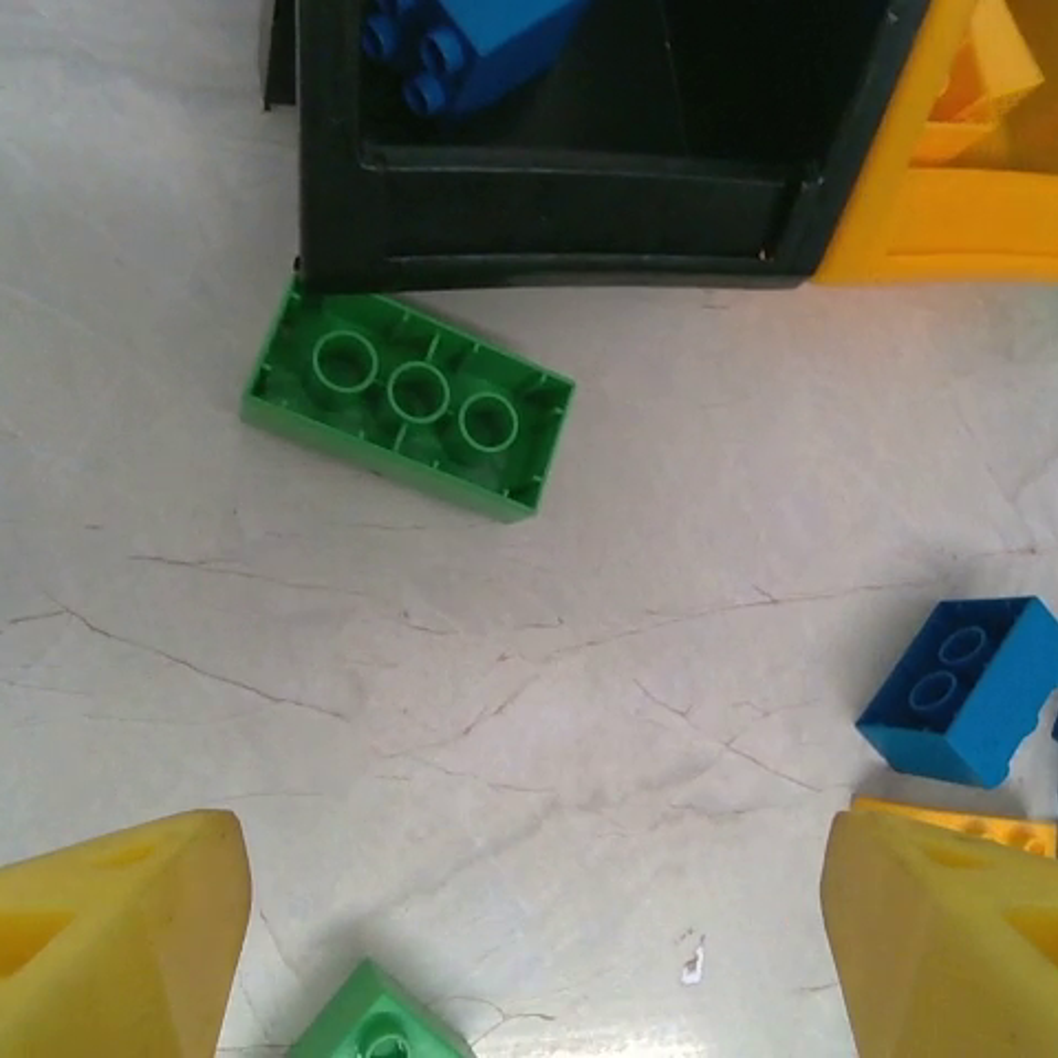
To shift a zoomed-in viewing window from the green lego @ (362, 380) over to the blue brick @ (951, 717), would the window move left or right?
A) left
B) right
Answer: B) right
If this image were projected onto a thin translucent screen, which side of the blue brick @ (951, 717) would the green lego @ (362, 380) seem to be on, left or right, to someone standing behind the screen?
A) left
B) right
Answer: B) right
